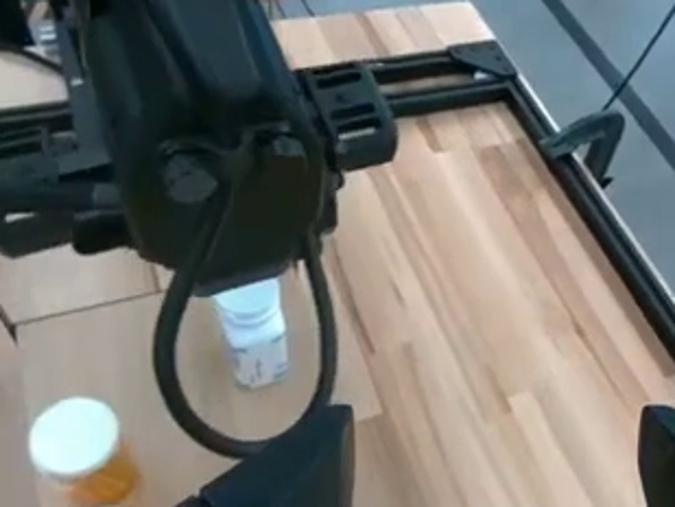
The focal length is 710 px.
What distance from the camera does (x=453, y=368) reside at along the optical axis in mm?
555

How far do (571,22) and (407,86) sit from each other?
72.59 inches

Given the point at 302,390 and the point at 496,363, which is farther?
the point at 496,363

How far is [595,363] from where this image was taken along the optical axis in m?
0.561

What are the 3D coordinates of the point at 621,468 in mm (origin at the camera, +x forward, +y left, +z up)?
(504, -214, -162)

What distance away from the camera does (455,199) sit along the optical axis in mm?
674

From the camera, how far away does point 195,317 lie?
52.6 cm

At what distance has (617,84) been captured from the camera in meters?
2.163

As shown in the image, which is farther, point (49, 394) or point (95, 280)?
point (95, 280)

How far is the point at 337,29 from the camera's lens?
0.833 meters

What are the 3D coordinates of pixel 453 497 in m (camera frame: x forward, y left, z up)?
(0.488, -0.082, -0.173)

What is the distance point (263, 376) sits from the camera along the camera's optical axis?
482 millimetres

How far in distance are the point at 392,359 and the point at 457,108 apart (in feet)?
1.043

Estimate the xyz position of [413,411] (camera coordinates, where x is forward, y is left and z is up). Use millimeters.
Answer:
(531, -58, -120)

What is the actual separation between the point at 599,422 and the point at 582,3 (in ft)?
7.378

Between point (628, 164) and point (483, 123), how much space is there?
4.463 ft

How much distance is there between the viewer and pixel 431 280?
0.612 meters

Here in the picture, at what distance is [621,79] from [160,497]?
2115 mm

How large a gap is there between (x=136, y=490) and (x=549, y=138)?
1.616ft

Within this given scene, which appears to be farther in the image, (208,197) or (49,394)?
(49,394)

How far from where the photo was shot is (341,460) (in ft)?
0.301

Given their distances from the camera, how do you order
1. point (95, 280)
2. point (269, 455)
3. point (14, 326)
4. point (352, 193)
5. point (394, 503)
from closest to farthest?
point (269, 455)
point (394, 503)
point (14, 326)
point (95, 280)
point (352, 193)

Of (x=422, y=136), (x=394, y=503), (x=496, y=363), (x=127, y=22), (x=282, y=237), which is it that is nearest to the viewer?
(x=127, y=22)
